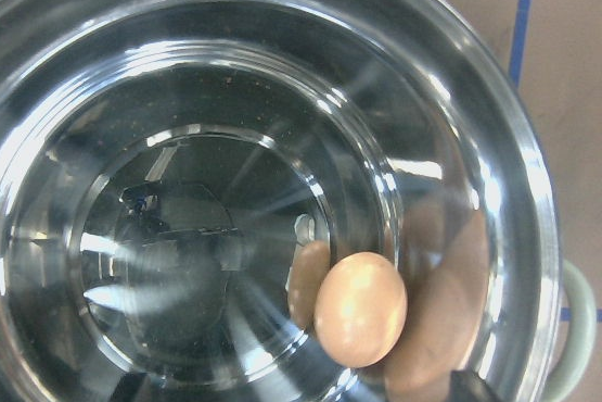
What is the lateral distance, with direction, from the gripper tips to the light-brown egg at (361, 299)? Use cm. Tell me briefly.
Answer:
Something like 3.6 cm right.
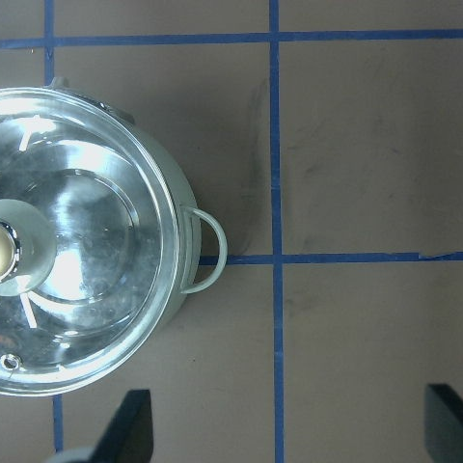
What is the lateral distance, with direction, from the gripper tips to the lid at (43, 313)? Use cm. Tell me briefly.
Answer:
Something like 20.8 cm left.
